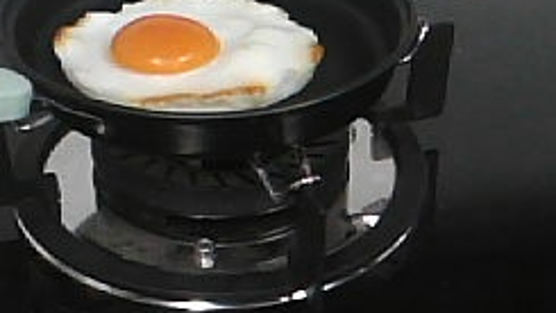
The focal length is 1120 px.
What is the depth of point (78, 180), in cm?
47.2
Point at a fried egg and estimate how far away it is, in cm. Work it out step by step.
Location: (178, 48)
Opposite edges: (55, 51), (323, 51)
Span in the image = 323 − 55 = 268 px
Real span ≈ 10.6 cm
Depth = focal length × real span ÷ span in the image = 1120 × 10.6 ÷ 268 = 44.3 cm
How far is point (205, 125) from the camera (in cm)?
38.0
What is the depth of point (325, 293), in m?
0.436
